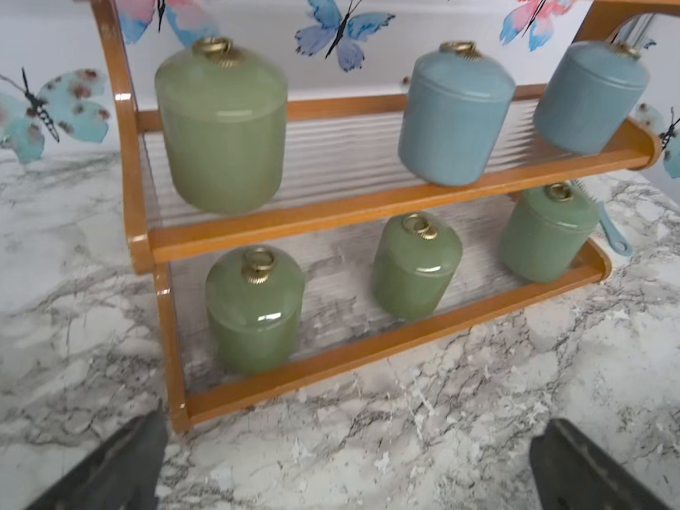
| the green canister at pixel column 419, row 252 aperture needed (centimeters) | 7.0 |
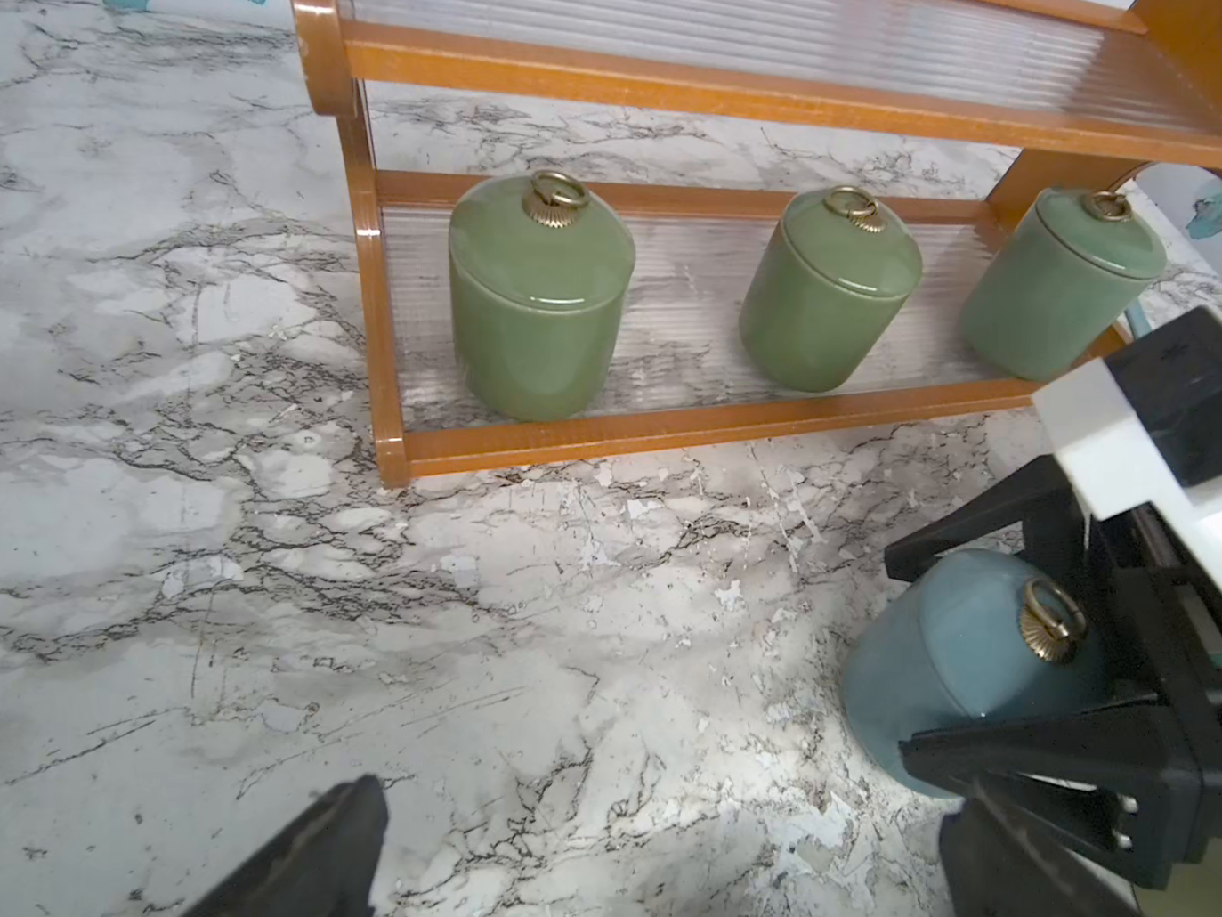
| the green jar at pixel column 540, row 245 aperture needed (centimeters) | 6.9 |
